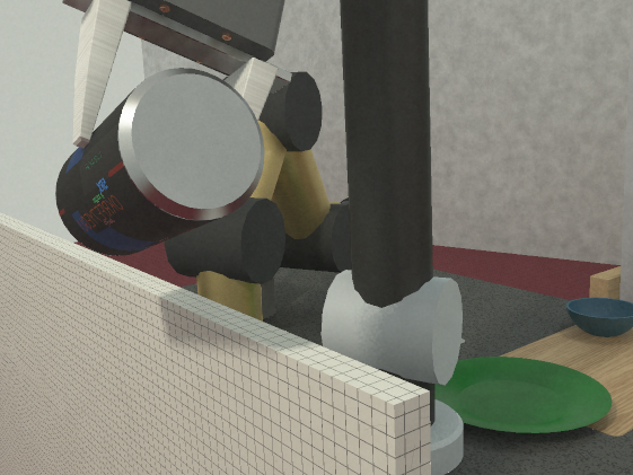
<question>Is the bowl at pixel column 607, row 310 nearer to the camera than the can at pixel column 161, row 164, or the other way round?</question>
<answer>the can</answer>
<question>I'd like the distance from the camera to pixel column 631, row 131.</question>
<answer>about 187.4 centimetres</answer>
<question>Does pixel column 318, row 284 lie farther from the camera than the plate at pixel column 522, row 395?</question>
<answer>yes</answer>
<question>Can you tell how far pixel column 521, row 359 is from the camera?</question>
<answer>about 87.0 centimetres</answer>
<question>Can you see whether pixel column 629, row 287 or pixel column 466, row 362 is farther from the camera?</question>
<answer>pixel column 629, row 287</answer>
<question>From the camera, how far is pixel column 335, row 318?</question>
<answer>about 64.4 centimetres</answer>
